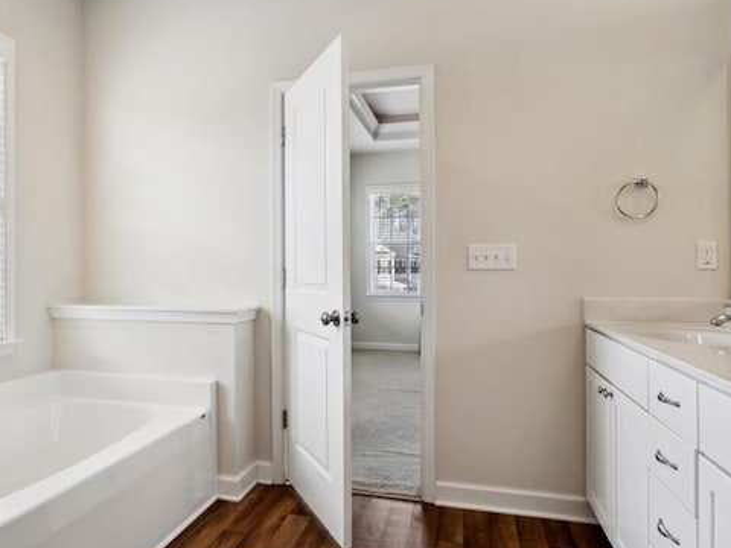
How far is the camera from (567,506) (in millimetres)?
2322

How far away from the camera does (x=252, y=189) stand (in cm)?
266

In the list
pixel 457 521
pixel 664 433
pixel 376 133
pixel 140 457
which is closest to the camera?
pixel 664 433

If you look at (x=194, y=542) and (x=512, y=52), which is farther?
(x=512, y=52)

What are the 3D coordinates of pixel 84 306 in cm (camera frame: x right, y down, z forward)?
(-152, 18, 261)

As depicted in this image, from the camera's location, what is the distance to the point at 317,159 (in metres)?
2.22

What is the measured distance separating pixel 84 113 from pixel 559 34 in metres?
2.60

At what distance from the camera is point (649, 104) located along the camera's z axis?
2.29 metres

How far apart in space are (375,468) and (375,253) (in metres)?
4.39

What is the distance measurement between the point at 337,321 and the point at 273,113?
1250mm

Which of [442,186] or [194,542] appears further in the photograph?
[442,186]

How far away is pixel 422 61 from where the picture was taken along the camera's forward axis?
247cm

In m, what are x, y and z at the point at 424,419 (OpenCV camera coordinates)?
(0.28, 0.70, 2.44)

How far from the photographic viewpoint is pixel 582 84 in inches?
92.4

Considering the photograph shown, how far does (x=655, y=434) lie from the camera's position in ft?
4.96

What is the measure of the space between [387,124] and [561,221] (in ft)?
12.4

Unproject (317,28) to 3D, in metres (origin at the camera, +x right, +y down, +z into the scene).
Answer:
(-0.25, -1.26, 2.58)

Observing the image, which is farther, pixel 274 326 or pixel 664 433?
pixel 274 326

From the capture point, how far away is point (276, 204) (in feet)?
8.54

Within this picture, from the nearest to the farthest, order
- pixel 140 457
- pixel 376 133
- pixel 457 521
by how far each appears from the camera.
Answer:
pixel 140 457, pixel 457 521, pixel 376 133

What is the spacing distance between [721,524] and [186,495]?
6.21ft

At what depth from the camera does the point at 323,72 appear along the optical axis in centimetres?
216

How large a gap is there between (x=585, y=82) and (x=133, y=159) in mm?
2377
